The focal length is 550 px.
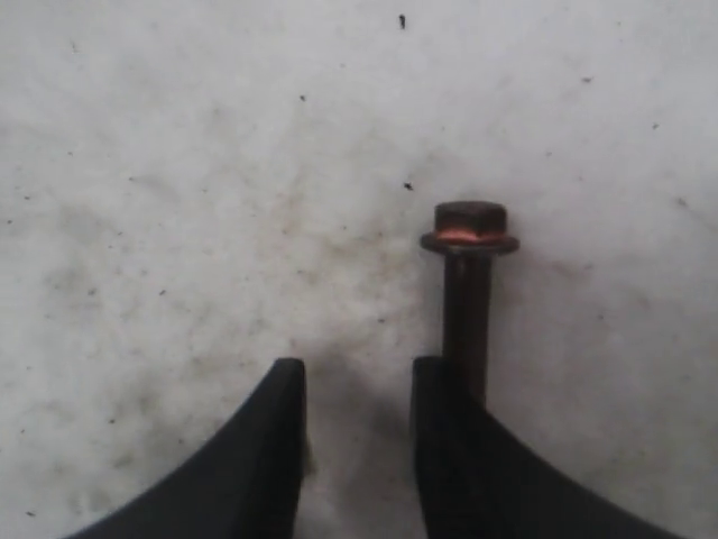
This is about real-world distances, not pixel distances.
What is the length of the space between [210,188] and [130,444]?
2.67 inches

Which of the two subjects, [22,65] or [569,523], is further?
[22,65]

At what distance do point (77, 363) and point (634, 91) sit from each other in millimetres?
146

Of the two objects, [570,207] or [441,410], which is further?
[570,207]

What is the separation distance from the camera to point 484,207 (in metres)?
0.118

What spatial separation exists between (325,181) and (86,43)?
0.214 ft

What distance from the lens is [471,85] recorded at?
124 millimetres

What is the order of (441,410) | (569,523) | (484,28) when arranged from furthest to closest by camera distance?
(484,28), (441,410), (569,523)

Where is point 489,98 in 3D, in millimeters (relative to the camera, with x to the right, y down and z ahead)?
(29, -33, 124)

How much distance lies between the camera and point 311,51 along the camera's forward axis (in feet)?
0.415

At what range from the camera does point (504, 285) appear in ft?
0.418

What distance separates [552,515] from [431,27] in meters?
0.099

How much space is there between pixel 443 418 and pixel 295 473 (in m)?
0.031

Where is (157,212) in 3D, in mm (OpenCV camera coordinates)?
(-48, -8, 134)

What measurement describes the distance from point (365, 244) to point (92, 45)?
7.9 centimetres

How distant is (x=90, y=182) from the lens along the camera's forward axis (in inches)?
5.30

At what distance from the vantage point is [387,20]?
4.89 inches

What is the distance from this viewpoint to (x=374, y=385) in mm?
133

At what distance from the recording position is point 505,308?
128mm

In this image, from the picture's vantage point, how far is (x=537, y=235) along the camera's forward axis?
0.126 metres

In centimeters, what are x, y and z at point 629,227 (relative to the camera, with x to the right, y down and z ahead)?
(6.0, -0.4, 12.4)

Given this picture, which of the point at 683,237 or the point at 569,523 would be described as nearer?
the point at 569,523

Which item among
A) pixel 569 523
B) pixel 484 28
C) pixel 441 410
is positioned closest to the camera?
pixel 569 523
